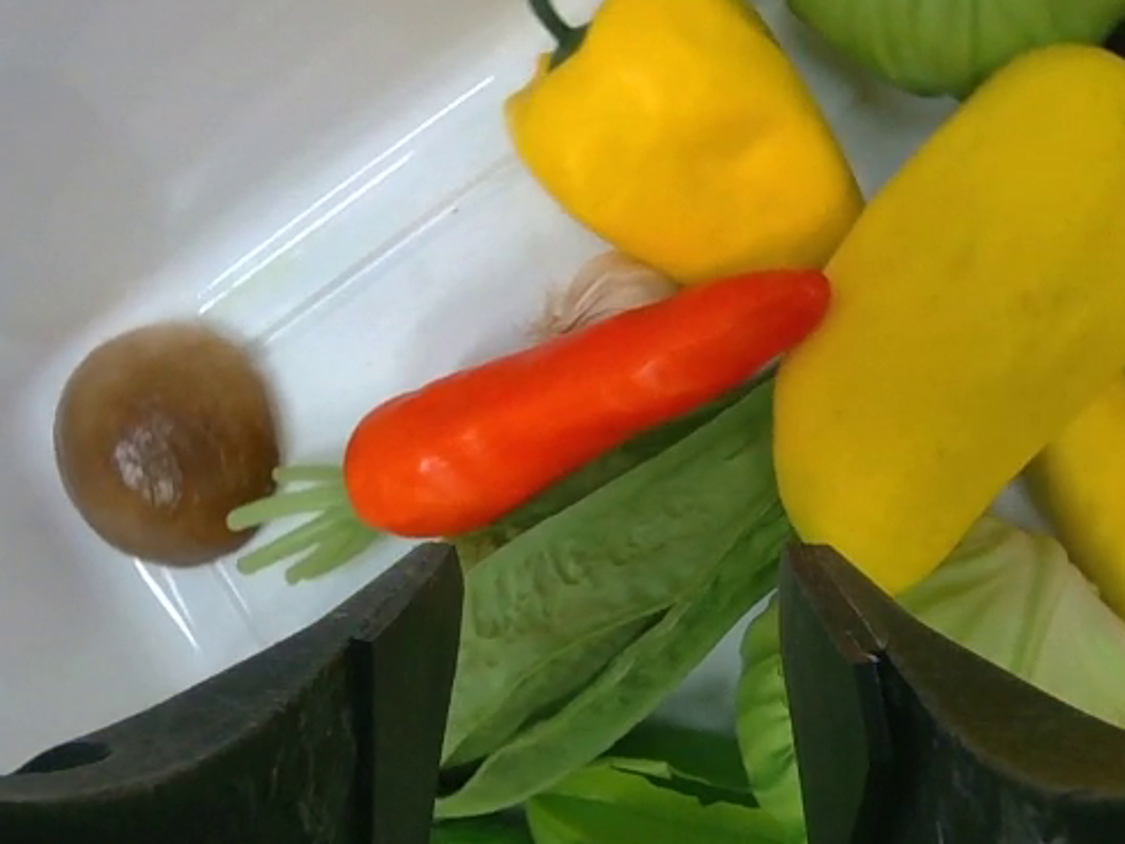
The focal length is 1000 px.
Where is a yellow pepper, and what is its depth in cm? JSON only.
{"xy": [670, 129], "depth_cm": 22.4}
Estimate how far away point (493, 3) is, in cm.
26.5
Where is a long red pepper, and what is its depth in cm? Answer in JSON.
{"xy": [475, 440], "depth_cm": 24.8}
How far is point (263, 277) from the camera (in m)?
0.313
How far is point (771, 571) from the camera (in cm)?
24.8
